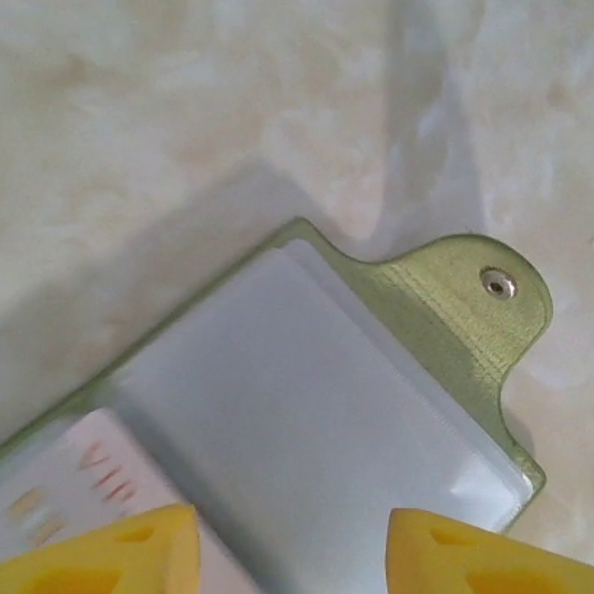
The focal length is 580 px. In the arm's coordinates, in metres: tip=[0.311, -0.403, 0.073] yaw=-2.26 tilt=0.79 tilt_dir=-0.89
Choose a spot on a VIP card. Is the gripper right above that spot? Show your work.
VIP card: pixel (92, 482)
Where the gripper would land: (250, 528)
Error right in the picture ≈ -0.040 m
Error up in the picture ≈ 0.010 m
Picture right, in the arm's axes = (cos(yaw), sin(yaw)) = (cos(-2.26), sin(-2.26)) = (-0.636, -0.772)
Picture up, in the arm's axes = (-sin(yaw), cos(yaw)) = (0.772, -0.636)
Move = error right × picture right + error up × picture up = -0.040 × (-0.636, -0.772) + 0.010 × (0.772, -0.636) = (0.033, 0.025) m
Target = tip + move = (0.311, -0.403) + (0.033, 0.025) = (0.344, -0.378) m
Length of the move = √(0.033² + 0.025²) = 0.041 m
Lined up (within 0.02 m)? 0.041 ≥ 0.02, so no
